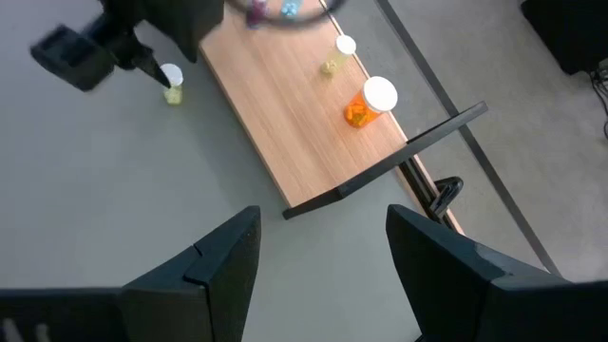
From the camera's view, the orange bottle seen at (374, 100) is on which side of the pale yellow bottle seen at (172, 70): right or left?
right
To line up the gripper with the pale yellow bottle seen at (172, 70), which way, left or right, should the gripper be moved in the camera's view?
left
